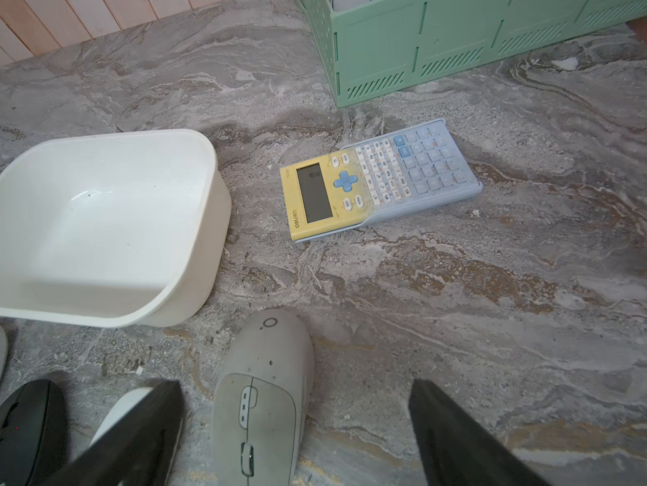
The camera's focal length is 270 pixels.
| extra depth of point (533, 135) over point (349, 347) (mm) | 59 |
